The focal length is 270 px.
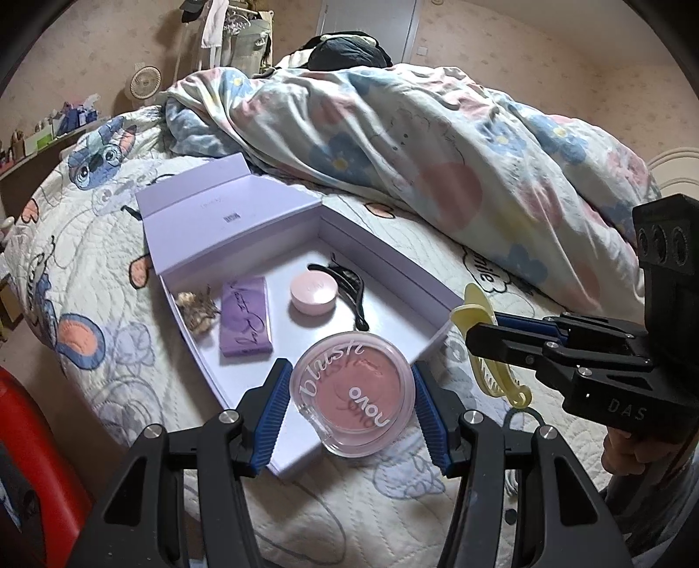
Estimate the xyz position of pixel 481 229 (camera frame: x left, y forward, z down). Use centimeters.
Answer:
(-21.8, 39.5, -10.9)

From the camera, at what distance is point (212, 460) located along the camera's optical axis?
5.6 centimetres

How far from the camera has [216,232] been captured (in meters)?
0.274

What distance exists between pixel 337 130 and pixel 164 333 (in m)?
0.450

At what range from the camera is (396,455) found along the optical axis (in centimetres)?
19.8

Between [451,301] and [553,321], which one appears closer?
[553,321]

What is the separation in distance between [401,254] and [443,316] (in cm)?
7.9

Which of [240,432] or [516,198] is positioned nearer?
[240,432]

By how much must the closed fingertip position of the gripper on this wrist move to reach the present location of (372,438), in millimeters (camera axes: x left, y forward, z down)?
(-9, -37, 20)

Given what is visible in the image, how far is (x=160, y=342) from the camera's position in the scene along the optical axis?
0.219 m

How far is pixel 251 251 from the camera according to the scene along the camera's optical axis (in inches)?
11.75

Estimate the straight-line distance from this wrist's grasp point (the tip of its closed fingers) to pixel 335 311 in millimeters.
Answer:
158

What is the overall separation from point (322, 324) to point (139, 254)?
27.9cm

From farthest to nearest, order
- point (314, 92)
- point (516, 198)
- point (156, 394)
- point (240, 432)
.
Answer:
point (314, 92) → point (516, 198) → point (156, 394) → point (240, 432)

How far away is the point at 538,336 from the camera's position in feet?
0.363

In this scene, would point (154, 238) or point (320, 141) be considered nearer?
point (154, 238)

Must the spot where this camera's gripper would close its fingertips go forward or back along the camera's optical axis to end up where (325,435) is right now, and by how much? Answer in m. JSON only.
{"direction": "back", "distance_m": 0.034}

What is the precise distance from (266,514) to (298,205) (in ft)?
1.080

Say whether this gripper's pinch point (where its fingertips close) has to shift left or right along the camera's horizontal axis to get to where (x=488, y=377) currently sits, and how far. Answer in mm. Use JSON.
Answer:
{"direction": "right", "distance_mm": 84}

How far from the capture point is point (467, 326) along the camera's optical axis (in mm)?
136

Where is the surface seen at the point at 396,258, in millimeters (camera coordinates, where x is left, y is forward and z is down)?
(-52, 288, -40)

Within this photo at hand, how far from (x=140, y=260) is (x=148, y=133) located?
0.530 metres

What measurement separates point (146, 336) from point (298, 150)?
431 mm

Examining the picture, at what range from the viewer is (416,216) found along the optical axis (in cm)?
46.5

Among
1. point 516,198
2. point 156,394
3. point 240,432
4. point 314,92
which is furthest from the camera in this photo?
point 314,92

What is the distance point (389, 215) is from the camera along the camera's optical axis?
0.442 metres

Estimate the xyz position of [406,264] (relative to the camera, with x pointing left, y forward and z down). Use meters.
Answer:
(-0.062, 0.280, -0.034)
